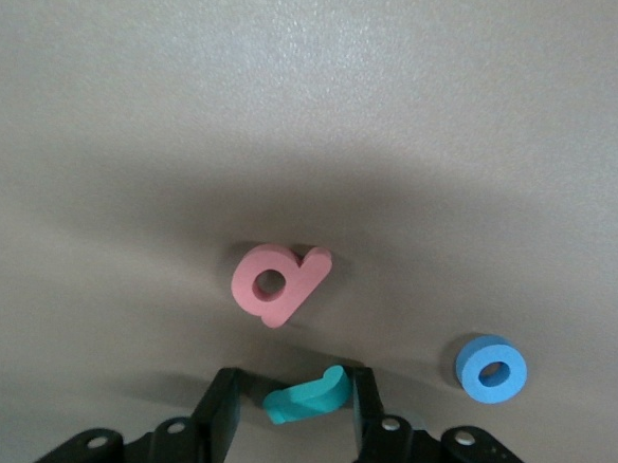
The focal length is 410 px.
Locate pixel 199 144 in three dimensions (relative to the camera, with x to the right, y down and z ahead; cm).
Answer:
(-3.5, -2.8, 13.3)

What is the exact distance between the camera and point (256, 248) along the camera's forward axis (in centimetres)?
13.9

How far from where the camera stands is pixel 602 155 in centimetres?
13.5

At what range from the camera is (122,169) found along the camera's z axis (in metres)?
0.135

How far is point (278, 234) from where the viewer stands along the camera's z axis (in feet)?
0.463

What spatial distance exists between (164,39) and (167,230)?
2.37 inches

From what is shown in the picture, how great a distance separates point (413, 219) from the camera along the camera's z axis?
14.0 cm

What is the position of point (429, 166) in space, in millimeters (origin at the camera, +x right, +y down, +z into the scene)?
(40, -22, 135)

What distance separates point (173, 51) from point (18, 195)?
7.0 cm

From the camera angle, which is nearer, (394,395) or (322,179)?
(322,179)

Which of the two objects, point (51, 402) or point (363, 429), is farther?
point (51, 402)

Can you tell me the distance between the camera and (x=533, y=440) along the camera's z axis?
6.42 inches

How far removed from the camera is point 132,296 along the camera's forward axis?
14.6cm

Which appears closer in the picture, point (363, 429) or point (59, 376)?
point (363, 429)

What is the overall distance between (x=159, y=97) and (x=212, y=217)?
41mm

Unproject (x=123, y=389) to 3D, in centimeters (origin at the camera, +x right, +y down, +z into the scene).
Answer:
(-7.0, 6.0, 15.5)

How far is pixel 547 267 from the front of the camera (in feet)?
0.474

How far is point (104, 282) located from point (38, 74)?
2.73 inches

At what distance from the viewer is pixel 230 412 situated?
5.80 inches

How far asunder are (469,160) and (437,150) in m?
0.011

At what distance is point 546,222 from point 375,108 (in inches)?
2.85
